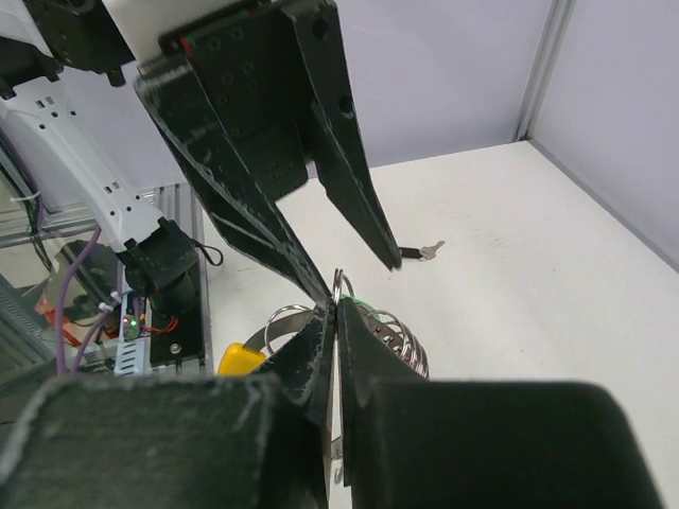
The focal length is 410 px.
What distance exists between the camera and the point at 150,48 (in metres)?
0.158

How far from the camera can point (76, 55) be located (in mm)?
255

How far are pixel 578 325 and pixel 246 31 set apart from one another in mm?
578

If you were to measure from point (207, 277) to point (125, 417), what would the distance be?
25.38 inches

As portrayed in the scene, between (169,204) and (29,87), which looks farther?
(169,204)

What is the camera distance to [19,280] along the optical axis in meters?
0.873

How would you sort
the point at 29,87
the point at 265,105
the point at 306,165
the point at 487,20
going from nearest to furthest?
the point at 265,105
the point at 306,165
the point at 29,87
the point at 487,20

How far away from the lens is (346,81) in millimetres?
181

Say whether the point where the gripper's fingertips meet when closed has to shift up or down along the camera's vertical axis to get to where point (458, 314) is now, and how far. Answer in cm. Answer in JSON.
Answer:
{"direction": "down", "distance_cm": 6.3}

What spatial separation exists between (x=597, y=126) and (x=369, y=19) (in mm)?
458

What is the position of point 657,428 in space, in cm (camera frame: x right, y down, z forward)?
(36.3, 19.7, 46.9)

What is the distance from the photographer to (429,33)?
0.745 meters

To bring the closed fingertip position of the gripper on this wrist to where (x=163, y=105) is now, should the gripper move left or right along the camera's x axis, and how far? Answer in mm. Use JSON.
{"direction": "left", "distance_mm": 64}

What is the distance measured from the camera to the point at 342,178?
0.657 ft

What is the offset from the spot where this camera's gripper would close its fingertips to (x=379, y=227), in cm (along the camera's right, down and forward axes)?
(1.9, -3.2, 4.5)

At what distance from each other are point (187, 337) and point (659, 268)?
2.354 ft

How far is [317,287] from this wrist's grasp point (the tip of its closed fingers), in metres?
0.038

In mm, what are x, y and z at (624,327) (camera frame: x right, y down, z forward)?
(392, 96, 565)

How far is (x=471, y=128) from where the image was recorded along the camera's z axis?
0.922 m

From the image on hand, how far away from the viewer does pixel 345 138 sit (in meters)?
0.186

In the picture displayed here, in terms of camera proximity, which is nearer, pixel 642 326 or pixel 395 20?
pixel 642 326

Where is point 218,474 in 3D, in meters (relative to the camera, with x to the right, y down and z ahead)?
(-0.009, 0.016, 0.030)

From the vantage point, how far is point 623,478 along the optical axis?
30 mm

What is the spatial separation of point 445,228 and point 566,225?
0.212 m

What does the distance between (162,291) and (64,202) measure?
1.312 feet

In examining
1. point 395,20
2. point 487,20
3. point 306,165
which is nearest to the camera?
point 306,165

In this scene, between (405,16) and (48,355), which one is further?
(48,355)
